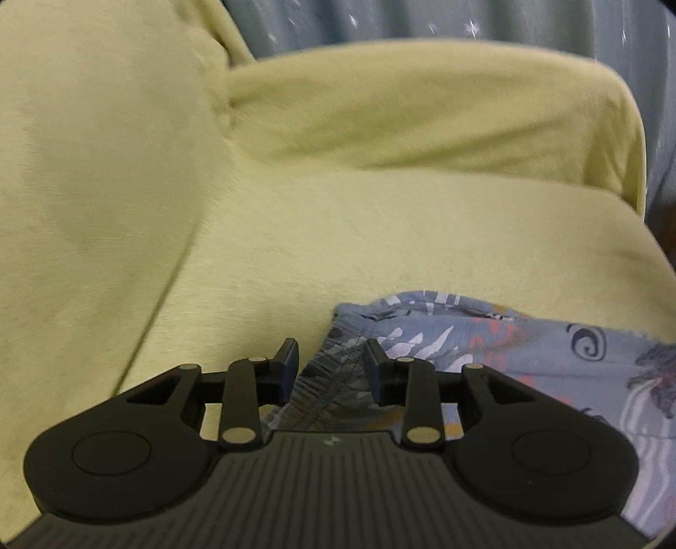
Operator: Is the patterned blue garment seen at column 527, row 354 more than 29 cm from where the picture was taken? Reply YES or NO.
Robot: NO
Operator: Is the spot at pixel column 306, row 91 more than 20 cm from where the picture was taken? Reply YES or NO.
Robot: YES
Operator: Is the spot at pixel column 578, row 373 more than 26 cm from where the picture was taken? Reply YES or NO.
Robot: NO
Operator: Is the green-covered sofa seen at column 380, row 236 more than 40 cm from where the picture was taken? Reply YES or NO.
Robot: NO
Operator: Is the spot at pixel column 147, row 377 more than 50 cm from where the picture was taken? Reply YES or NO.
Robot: NO
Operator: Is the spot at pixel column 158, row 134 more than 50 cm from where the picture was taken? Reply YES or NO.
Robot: NO
